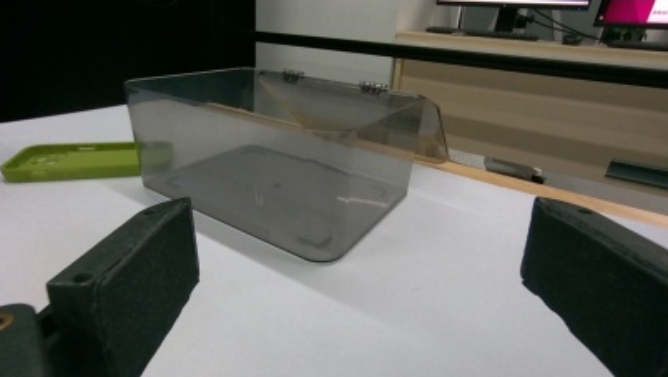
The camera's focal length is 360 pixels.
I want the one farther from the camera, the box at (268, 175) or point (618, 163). Point (618, 163)
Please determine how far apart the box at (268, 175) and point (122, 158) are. 248 mm
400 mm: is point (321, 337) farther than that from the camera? No
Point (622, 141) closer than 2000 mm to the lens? Yes
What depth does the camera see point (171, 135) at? 290 mm
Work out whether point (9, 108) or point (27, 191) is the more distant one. Point (9, 108)
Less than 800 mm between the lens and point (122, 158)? Yes
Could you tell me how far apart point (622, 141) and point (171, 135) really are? 1365 mm
